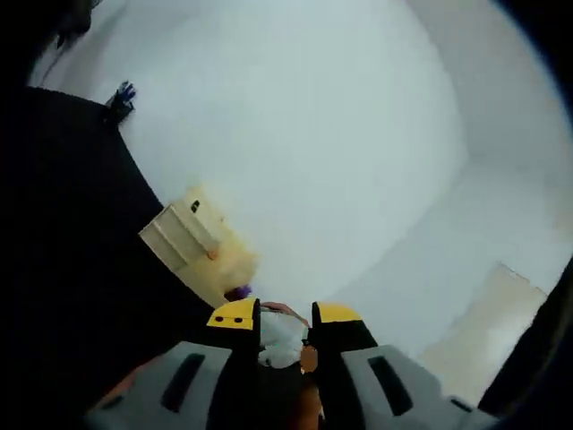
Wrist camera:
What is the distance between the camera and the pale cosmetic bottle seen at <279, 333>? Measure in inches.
8.4 in
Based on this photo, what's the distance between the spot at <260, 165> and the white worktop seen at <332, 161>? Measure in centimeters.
25.3 cm
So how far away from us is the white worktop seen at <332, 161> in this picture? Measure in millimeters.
637 mm
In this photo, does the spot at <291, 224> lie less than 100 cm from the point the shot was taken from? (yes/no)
Yes
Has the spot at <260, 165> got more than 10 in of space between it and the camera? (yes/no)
Yes
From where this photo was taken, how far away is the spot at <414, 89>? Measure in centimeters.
62.5 cm
